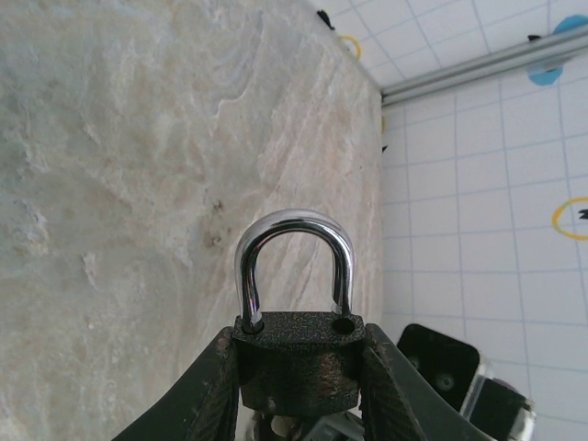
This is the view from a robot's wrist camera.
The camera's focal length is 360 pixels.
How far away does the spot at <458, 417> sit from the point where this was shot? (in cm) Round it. about 5 cm
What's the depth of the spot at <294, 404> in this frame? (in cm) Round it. about 9 cm
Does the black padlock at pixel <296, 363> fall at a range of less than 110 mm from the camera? yes
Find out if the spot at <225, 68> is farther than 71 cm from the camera no
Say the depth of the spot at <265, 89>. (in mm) about 408 mm
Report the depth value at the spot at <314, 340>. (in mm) about 87 mm
